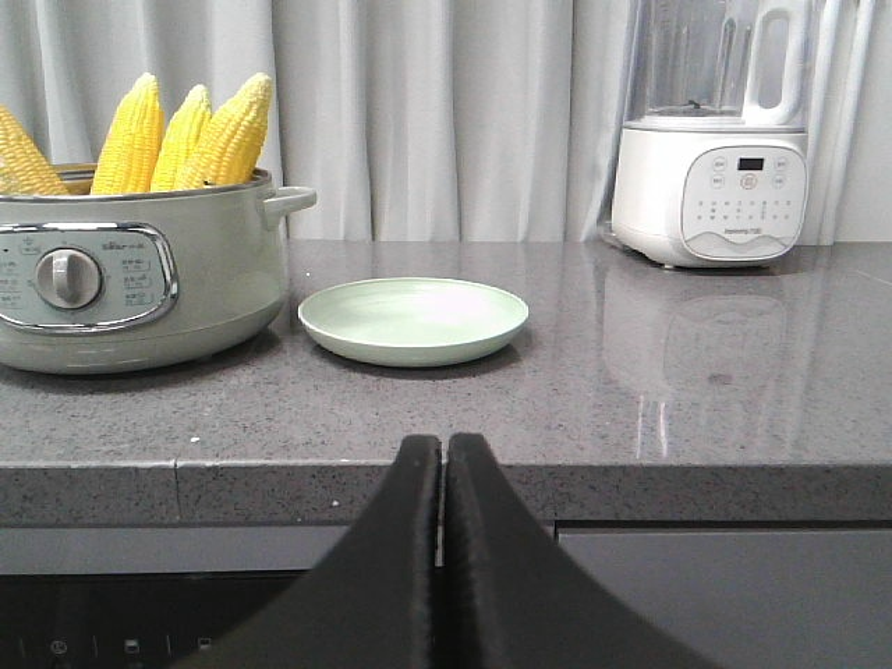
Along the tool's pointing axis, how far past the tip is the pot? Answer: About 33.9 cm
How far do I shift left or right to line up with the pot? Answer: 19.5 cm left
